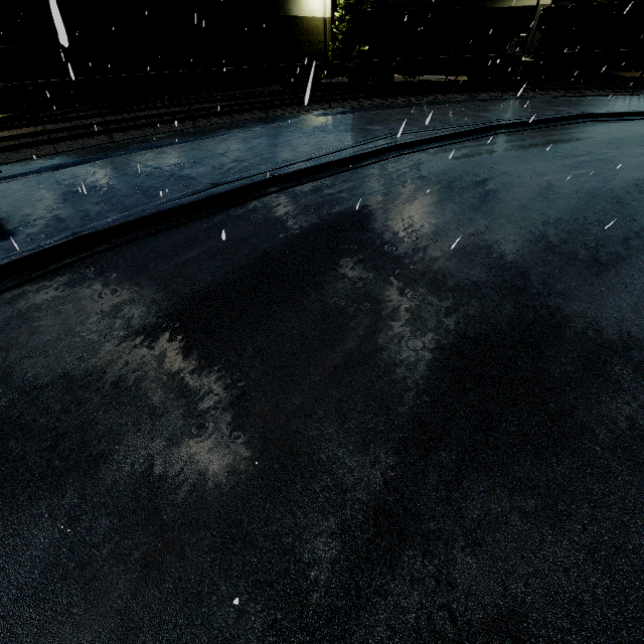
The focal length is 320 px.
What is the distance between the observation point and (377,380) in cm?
375

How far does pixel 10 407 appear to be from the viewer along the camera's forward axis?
11.8ft

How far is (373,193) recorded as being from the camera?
834 centimetres

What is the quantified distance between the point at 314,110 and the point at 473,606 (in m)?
21.0

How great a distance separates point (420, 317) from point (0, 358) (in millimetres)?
5587

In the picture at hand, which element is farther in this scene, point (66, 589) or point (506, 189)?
point (506, 189)

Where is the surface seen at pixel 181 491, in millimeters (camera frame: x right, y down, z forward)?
(-1247, 1507, 2861)

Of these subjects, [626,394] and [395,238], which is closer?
[626,394]

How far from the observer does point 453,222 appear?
691cm

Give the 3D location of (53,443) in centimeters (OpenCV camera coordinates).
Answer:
(-270, 122, 324)

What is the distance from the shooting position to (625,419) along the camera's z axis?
130 inches

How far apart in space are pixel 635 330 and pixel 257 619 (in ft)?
17.7

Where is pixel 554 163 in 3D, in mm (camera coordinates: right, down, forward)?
(7212, -4906, 9969)

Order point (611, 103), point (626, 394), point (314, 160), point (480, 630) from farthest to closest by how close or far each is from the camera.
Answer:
point (611, 103), point (314, 160), point (626, 394), point (480, 630)

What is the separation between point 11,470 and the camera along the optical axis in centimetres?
304

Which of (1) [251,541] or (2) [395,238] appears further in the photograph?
(2) [395,238]

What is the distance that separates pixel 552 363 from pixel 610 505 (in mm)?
1612

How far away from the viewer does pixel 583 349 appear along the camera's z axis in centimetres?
404

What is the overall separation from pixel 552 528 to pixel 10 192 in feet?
40.8

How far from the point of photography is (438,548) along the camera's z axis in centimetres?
250

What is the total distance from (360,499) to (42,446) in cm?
317

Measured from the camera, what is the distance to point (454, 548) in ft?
8.18

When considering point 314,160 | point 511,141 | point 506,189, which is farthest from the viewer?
point 511,141
